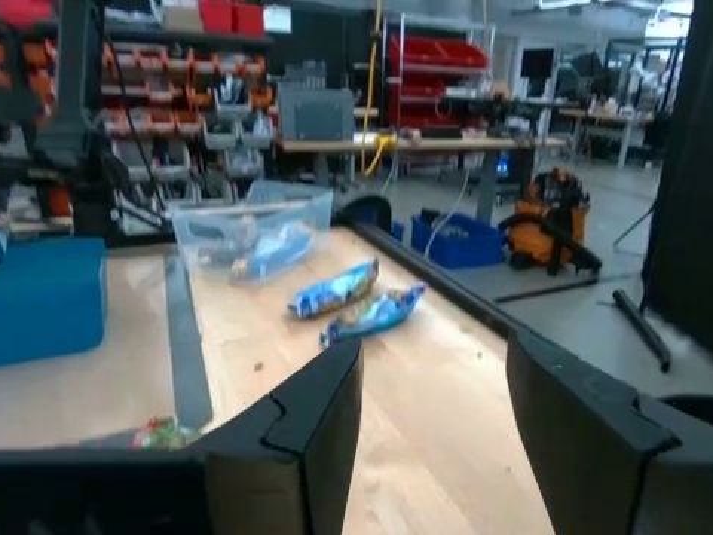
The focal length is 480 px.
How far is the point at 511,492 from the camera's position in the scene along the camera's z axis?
11.57 inches

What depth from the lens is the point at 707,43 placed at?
200.0 cm

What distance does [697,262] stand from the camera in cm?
203.8

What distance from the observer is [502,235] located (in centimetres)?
290.7

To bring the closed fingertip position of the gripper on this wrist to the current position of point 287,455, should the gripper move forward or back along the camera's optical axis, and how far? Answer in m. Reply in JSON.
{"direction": "back", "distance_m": 0.051}

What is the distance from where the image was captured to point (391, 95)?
4.470 m

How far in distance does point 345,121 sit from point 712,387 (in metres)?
1.970

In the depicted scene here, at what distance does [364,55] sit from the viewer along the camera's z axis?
172.09 inches

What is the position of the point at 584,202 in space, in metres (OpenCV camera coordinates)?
(1.341, -0.380, 2.743)

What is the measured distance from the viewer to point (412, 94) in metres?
4.450

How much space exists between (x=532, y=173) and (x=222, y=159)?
2.232 meters

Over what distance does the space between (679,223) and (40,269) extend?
2.485 meters

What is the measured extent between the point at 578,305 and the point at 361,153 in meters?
1.392

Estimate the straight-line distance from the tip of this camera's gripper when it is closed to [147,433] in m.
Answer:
0.272

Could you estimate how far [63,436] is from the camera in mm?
342

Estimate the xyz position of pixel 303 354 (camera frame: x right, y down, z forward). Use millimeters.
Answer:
(-47, 79, 443)

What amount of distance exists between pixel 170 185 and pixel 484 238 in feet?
5.722

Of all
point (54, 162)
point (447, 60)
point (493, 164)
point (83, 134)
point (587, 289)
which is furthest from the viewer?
point (447, 60)

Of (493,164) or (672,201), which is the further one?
(493,164)

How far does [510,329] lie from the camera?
464 mm

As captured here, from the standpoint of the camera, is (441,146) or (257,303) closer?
(257,303)

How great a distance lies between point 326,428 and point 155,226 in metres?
0.716

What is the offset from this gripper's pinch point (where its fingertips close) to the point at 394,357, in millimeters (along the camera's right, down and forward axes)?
(17, 63, 332)

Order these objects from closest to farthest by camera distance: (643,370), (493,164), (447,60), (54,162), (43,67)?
(54,162), (643,370), (43,67), (493,164), (447,60)

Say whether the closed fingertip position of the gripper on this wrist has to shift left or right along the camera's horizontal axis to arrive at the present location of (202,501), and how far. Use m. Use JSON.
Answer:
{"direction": "left", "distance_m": 0.030}

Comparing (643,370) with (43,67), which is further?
(43,67)

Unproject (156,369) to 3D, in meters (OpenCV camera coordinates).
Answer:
(-0.168, 0.086, 0.419)
